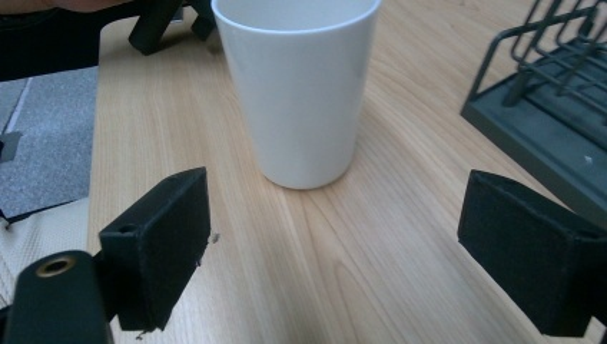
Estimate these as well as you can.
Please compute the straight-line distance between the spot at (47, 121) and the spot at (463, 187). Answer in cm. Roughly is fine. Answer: 149 centimetres.
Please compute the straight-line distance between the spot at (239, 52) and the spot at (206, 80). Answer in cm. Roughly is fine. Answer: 16 centimetres.
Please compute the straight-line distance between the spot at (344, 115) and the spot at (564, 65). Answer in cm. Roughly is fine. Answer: 15 centimetres.
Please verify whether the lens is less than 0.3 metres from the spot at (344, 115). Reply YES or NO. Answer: YES.
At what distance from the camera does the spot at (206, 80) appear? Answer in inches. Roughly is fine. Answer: 11 inches.
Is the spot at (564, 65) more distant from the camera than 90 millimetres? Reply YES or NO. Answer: YES.
